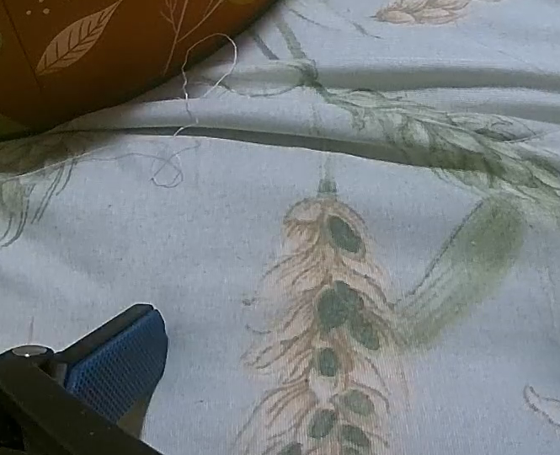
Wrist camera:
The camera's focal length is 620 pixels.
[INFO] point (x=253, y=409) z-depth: 14.0 centimeters
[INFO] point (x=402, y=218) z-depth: 16.6 centimeters
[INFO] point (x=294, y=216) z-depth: 17.1 centimeters
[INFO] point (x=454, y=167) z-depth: 17.4 centimeters
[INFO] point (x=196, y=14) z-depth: 20.8 centimeters
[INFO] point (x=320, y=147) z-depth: 18.4 centimeters
